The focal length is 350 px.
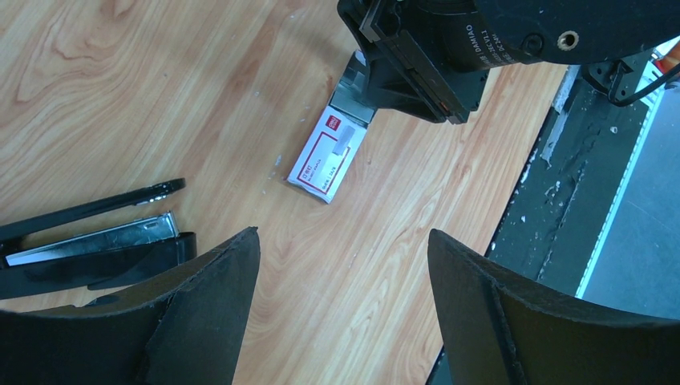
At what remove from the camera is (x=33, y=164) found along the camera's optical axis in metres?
0.225

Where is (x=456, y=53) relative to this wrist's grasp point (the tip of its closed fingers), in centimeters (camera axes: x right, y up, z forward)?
(5.5, 8.7, 1.8)

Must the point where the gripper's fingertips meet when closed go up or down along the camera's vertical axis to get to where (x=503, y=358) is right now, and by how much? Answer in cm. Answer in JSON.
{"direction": "down", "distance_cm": 2.0}

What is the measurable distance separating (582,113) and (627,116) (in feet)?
0.208

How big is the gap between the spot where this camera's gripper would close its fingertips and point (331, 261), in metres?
0.143

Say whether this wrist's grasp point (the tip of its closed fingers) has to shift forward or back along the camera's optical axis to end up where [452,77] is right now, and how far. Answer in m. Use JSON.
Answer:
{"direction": "forward", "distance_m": 0.031}

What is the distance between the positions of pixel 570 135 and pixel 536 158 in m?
0.051

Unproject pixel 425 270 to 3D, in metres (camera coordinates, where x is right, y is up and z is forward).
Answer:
(0.071, -0.067, 0.313)

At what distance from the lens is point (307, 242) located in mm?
281

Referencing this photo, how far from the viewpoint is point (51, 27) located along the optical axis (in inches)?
8.95

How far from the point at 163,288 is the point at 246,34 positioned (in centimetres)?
23.6

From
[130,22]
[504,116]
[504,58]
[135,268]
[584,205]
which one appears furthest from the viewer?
[584,205]

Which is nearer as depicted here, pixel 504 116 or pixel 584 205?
pixel 504 116

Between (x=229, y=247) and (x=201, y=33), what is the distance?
20.8 centimetres

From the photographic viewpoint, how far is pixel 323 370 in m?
0.286

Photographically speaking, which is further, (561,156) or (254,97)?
(561,156)

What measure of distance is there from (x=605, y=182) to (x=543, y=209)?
90mm

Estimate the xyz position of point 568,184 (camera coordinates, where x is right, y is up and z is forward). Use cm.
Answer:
(23.2, 1.2, 35.8)

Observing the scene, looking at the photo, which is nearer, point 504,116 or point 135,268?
point 135,268

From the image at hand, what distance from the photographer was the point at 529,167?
13.61 inches

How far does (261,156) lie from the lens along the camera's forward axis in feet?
0.883

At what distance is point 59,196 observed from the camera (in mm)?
230

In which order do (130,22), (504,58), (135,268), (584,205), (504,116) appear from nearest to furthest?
(504,58)
(135,268)
(130,22)
(504,116)
(584,205)

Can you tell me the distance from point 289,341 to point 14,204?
0.209 meters

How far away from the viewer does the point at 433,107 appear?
8.31 inches

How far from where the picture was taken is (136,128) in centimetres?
24.3

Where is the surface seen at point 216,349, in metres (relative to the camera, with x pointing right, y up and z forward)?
(-0.037, -0.044, 0.099)
